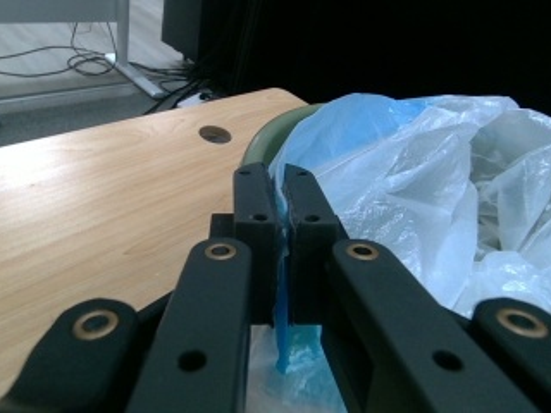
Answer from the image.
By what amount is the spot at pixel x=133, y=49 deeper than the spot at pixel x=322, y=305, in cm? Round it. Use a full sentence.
The range offset of the spot at pixel x=133, y=49 beyond the spot at pixel x=322, y=305 is 209 cm.

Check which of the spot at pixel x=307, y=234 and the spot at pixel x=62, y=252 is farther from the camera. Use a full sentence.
Measured from the camera, the farther of the spot at pixel x=307, y=234 and the spot at pixel x=62, y=252 is the spot at pixel x=62, y=252.

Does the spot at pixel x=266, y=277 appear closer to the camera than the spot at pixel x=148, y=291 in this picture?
yes

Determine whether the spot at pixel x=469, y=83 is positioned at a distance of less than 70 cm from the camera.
no

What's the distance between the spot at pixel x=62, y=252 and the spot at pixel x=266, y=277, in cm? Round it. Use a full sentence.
The direct distance between the spot at pixel x=62, y=252 and the spot at pixel x=266, y=277 works out to 30 cm.

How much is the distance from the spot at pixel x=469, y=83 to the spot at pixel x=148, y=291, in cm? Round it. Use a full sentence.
In the real scene, the spot at pixel x=469, y=83 and the spot at pixel x=148, y=291 are separated by 115 cm, point to point.

